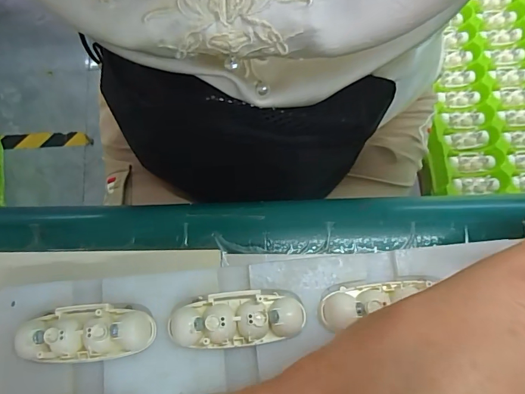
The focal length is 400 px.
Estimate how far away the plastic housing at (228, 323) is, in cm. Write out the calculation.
Edges: (167, 326), (305, 312)
True size ≈ 6.6 cm
Size in pixels = √((305 - 167)² + (326 - 312)²) = 139 px
Distance = focal length · true size / size in pixels = 400 · 6.6 / 139 = 19.0 cm
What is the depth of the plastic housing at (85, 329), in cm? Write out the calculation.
Edges: (14, 338), (156, 328)
True size ≈ 6.7 cm
Size in pixels = √((156 - 14)² + (338 - 328)²) = 142 px
Distance = focal length · true size / size in pixels = 400 · 6.7 / 142 = 18.9 cm
